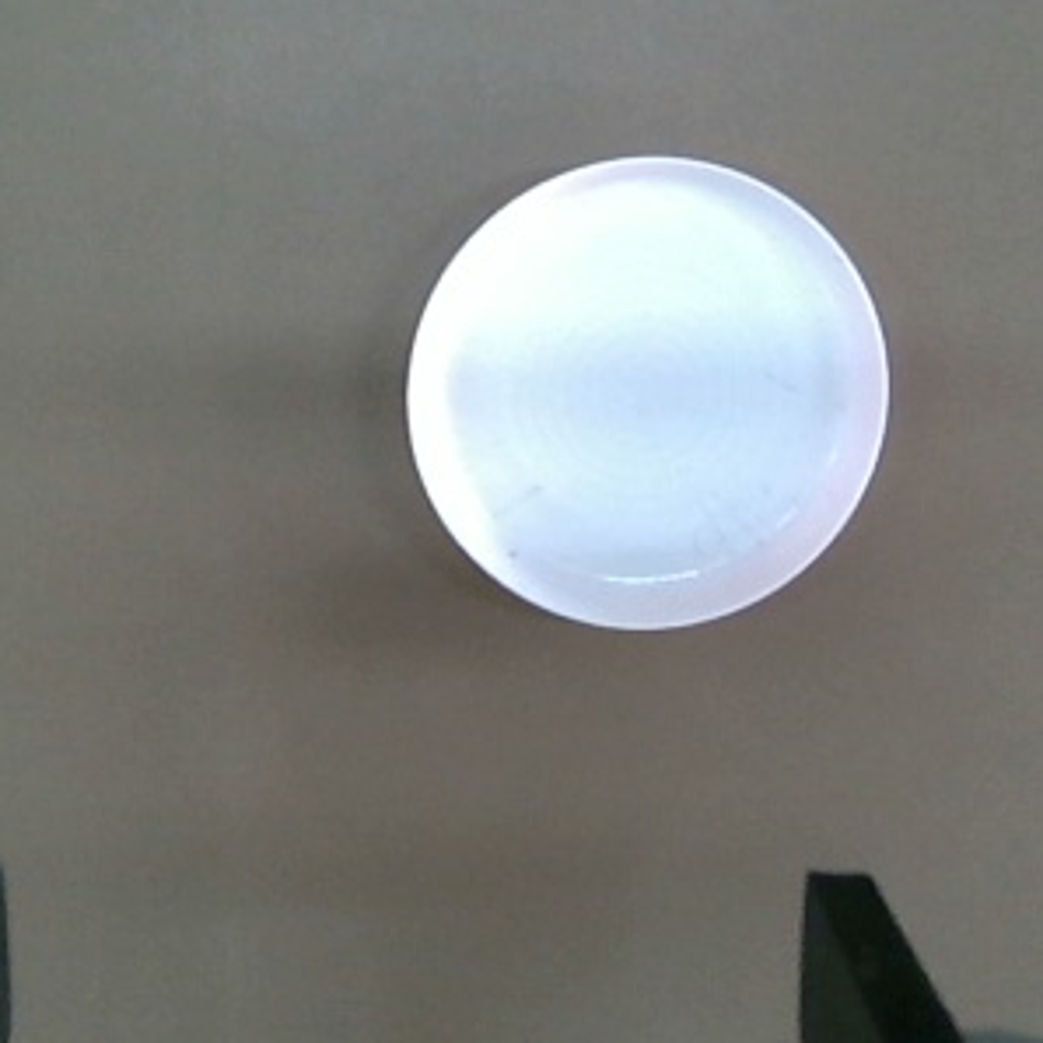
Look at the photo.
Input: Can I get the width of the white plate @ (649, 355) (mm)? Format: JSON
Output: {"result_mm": 184}
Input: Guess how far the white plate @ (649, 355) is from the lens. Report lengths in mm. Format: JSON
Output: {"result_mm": 536}
